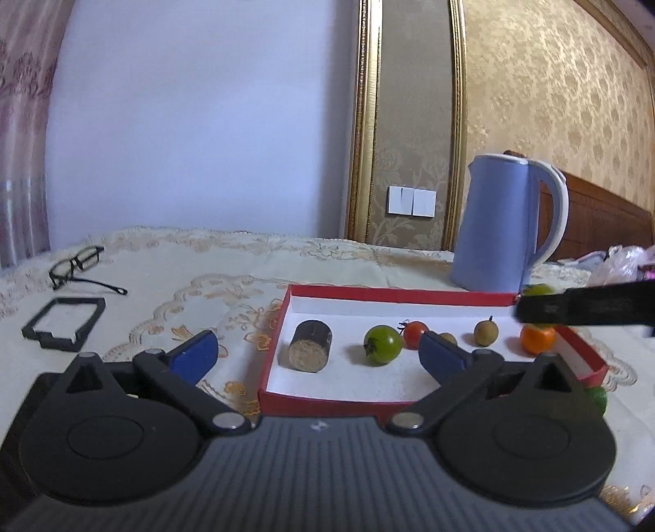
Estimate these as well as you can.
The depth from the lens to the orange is 25.8 cm.
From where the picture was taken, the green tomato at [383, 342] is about 25.3 cm away.
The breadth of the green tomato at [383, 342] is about 3.5 cm.
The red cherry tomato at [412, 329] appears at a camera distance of 28.8 cm.
